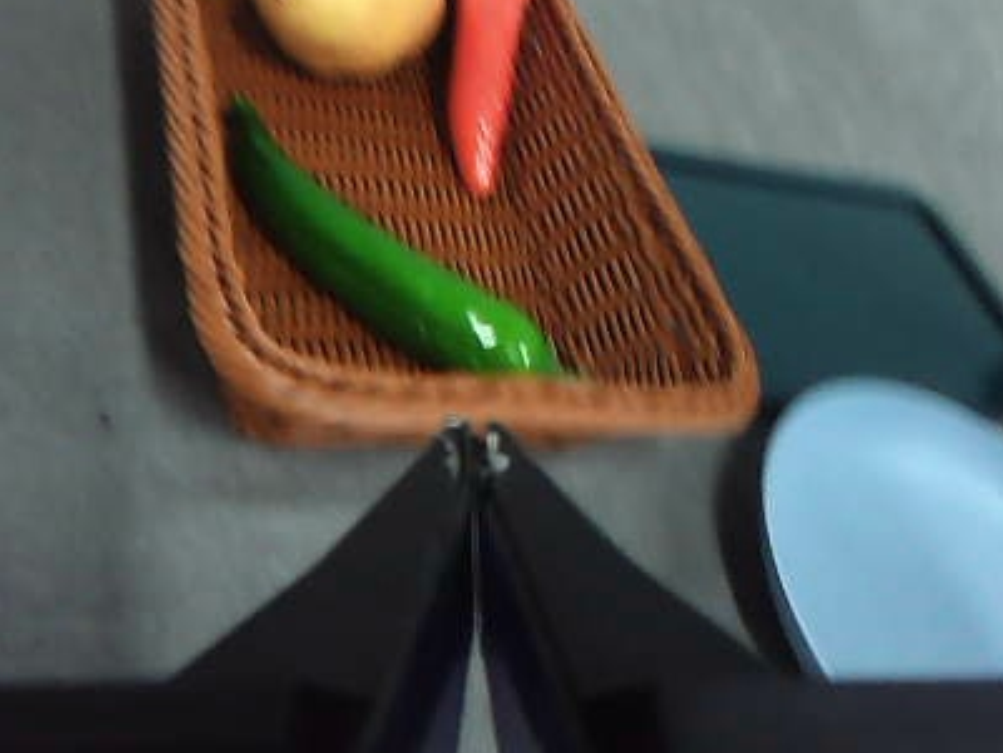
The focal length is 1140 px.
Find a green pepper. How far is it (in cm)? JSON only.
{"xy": [384, 272], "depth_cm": 37.7}
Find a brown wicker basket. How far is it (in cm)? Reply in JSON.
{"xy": [194, 259], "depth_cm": 31.4}
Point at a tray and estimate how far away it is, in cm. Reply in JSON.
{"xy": [858, 287], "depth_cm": 57.6}
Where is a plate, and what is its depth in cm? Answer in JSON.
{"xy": [959, 560], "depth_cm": 46.3}
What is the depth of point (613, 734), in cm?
6.4
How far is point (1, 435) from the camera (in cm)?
32.2
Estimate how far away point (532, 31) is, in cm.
52.1
